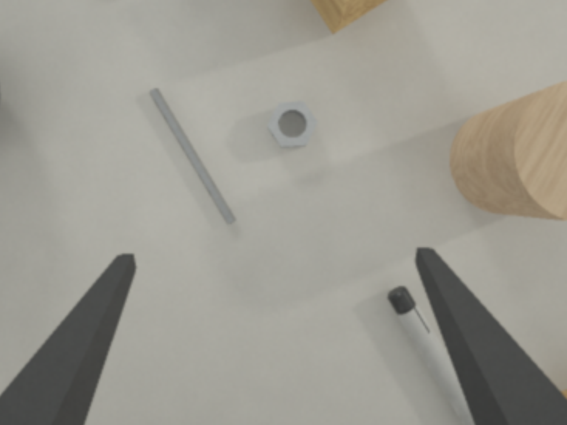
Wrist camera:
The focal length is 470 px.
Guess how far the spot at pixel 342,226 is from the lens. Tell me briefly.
I'd say 21.4 centimetres.
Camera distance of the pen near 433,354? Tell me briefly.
About 20.7 centimetres from the camera.
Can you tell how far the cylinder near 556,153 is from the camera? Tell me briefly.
Estimated at 15.6 centimetres.
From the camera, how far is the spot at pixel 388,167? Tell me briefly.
21.3 centimetres from the camera.
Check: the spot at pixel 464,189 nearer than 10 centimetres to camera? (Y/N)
N
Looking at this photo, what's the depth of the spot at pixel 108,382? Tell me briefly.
Looks like 21.5 centimetres.
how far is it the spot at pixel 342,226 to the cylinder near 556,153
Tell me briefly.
Best guess: 9.1 centimetres.
